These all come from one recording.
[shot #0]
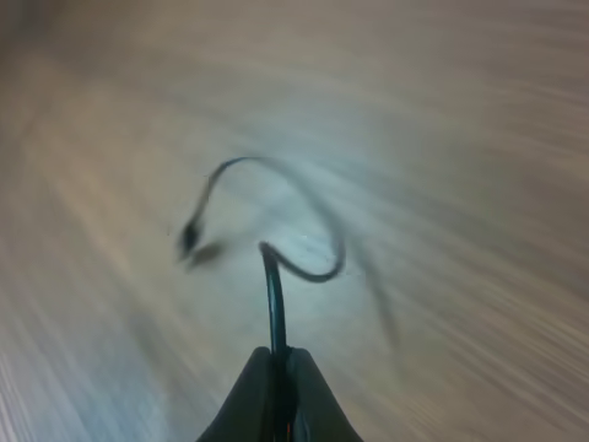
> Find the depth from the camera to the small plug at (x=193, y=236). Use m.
It's about 0.281 metres away.
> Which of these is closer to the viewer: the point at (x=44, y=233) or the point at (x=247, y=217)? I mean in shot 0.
The point at (x=247, y=217), by the look of it.
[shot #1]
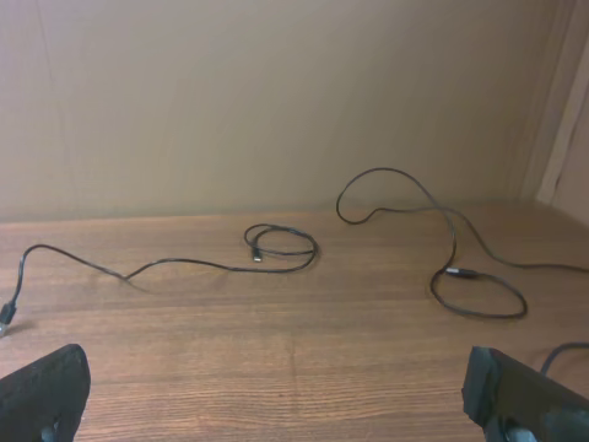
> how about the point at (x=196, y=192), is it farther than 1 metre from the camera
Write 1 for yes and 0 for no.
0
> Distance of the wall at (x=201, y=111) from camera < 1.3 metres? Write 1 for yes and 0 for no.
1
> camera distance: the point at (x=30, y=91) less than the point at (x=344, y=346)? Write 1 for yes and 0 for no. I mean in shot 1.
0
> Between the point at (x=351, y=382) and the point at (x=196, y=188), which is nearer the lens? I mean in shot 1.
That's the point at (x=351, y=382).
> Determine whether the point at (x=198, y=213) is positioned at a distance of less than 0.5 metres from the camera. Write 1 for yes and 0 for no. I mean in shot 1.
0
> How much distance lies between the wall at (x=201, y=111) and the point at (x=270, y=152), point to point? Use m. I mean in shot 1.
My estimate is 0.118 metres.
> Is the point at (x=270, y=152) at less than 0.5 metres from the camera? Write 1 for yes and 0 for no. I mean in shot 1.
0
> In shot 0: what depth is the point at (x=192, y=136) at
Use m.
About 0.324 metres from the camera.
